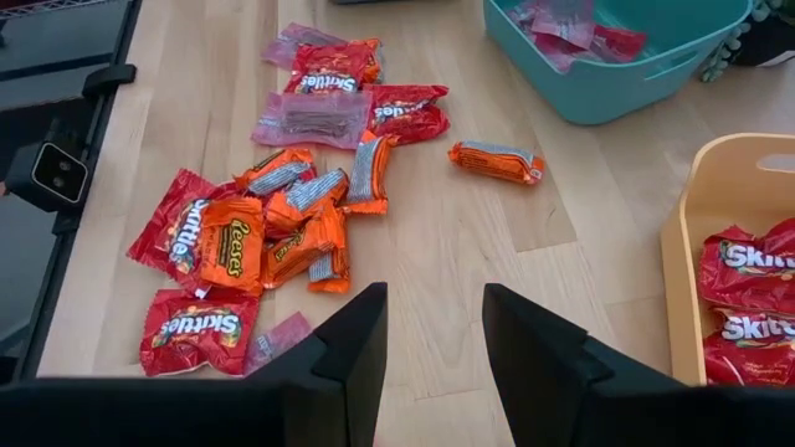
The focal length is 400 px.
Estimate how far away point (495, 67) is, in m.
0.397
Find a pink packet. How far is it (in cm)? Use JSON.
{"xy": [304, 118], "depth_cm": 38.4}
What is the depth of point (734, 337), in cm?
24.2
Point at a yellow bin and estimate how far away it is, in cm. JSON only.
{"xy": [738, 193], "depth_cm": 26.8}
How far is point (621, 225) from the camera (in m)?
0.303
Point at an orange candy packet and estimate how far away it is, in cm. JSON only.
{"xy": [501, 162], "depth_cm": 31.9}
